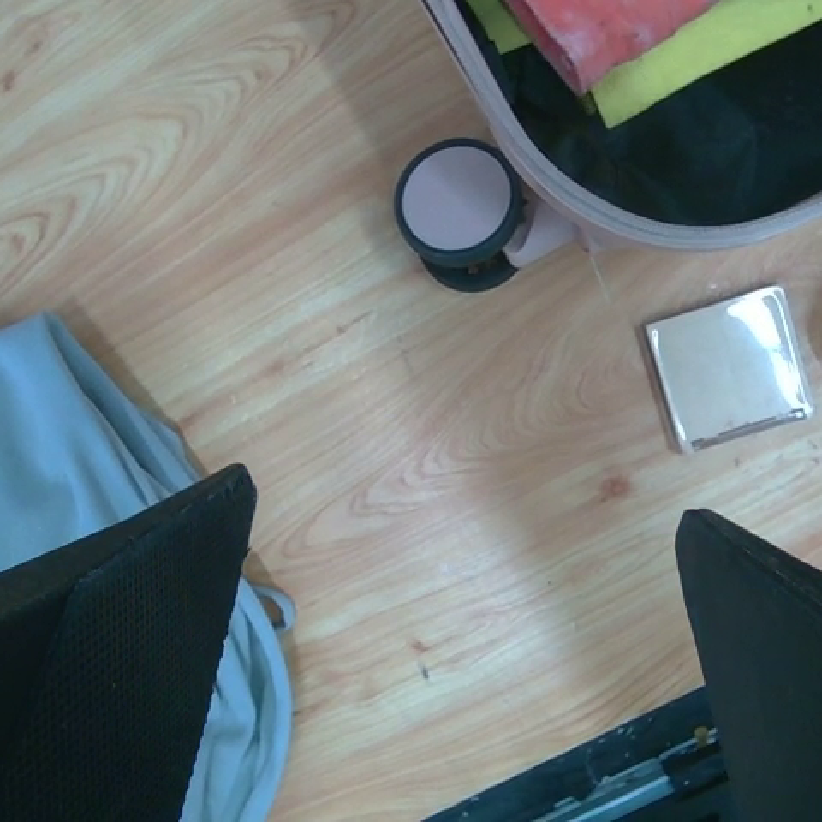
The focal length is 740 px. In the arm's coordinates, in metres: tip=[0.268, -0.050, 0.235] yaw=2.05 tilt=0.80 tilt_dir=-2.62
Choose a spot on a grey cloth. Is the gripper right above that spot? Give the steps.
Grey cloth: at (0, 454)
Going straight down, the gripper lands at: (490, 422)
Offset right in the picture: about -0.213 m
Offset up in the picture: about -0.013 m
Picture right, in the arm's axes = (cos(yaw), sin(yaw)) = (cos(2.05), sin(2.05)) = (-0.461, 0.887)
Picture up, in the arm's axes = (-sin(yaw), cos(yaw)) = (-0.887, -0.461)
Move = offset right * picture right + offset up * picture up = -0.213 * (-0.461, 0.887) + (-0.013) * (-0.887, -0.461) = (0.110, -0.183) m
New position = tip + move = (0.268, -0.050) + (0.110, -0.183) = (0.378, -0.233) m
Distance to move = sqrt(0.110^2 + (-0.183)^2) = 0.214 m
Lined up (within 0.02 m)? 0.214 >= 0.02, so no
